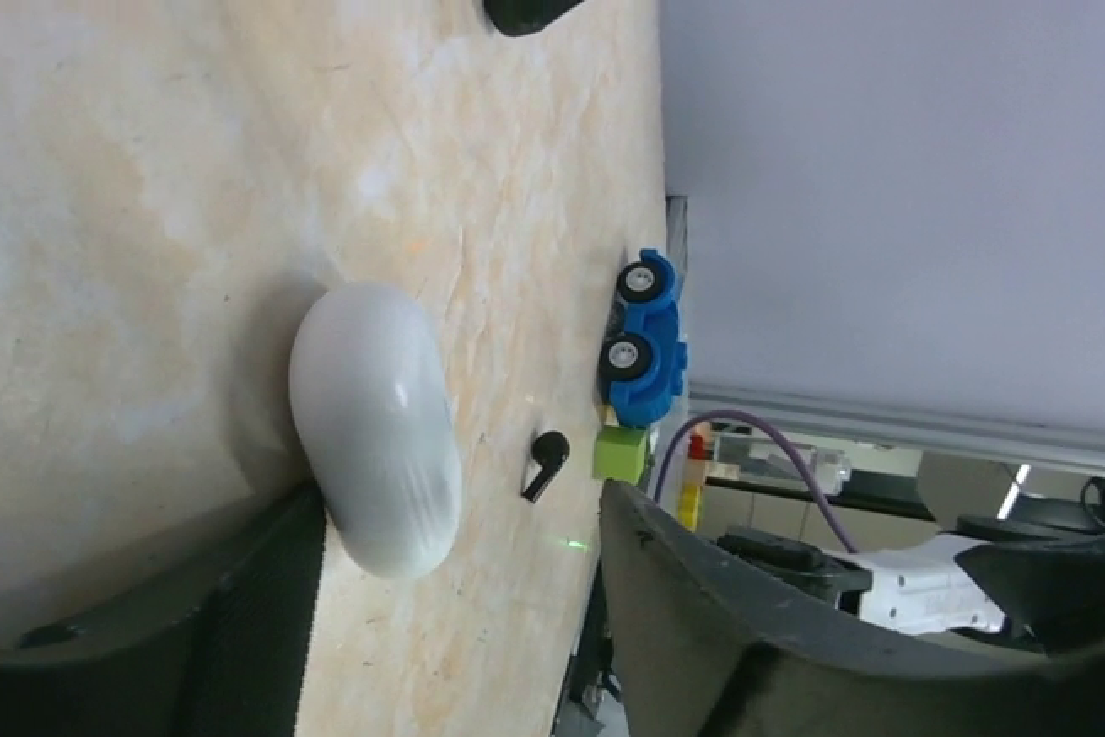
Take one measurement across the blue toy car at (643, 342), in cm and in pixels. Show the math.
True span ≈ 10.1 cm
Opposite edges: (643, 250), (643, 427)
Span in pixels = 427 - 250 = 177 px
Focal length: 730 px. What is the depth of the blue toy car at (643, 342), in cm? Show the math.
Distance = focal length * true span / span in pixels = 730 * 10.1 / 177 = 41.7 cm
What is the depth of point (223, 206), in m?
0.12
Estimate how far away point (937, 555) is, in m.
0.53
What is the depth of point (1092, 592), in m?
0.28
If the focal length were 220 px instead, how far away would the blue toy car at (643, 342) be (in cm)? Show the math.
Distance = focal length * true span / span in pixels = 220 * 10.1 / 177 = 12.6 cm
